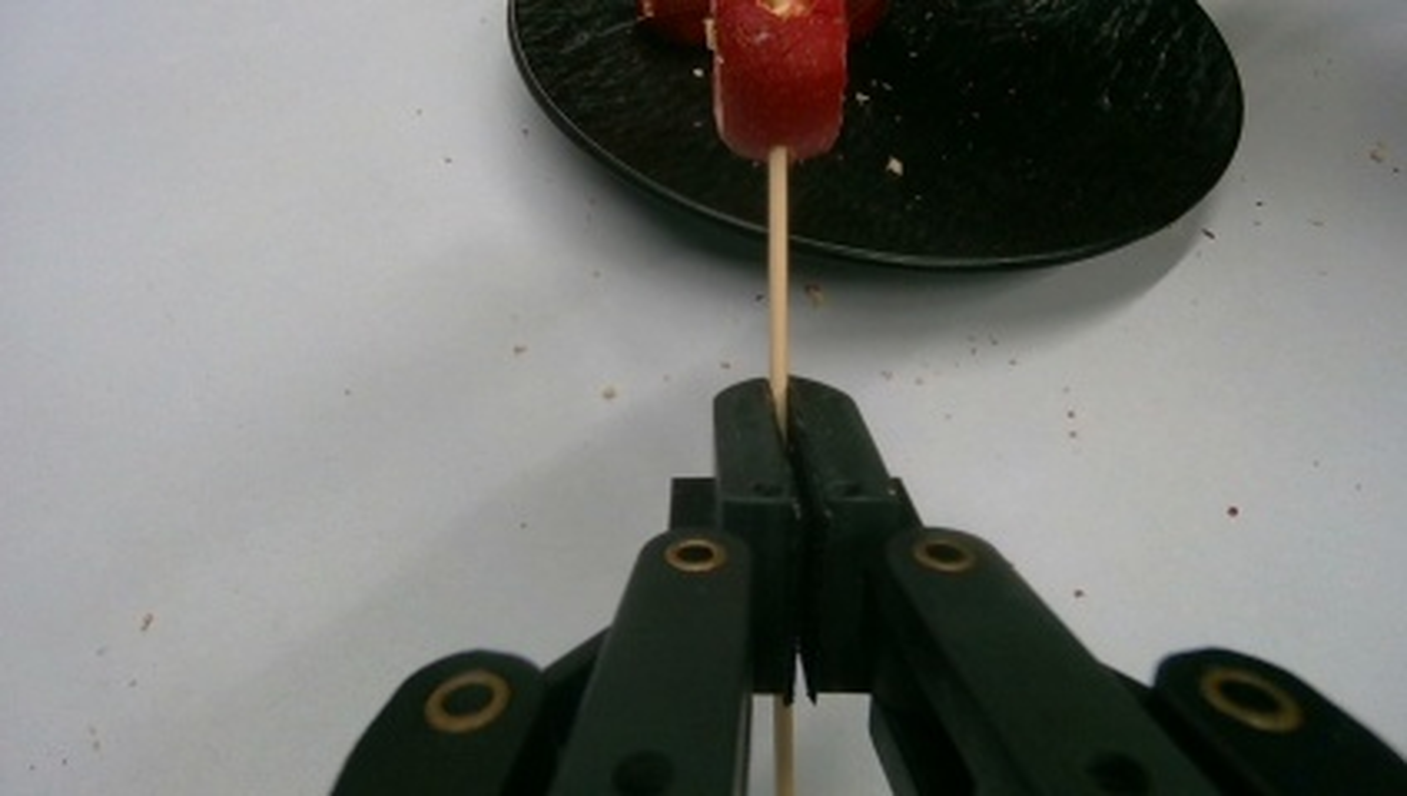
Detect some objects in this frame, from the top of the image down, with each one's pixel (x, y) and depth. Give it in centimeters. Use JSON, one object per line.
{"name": "red food piece", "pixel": [778, 67], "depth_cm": 11.4}
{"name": "black plate", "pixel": [980, 134], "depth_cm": 20.0}

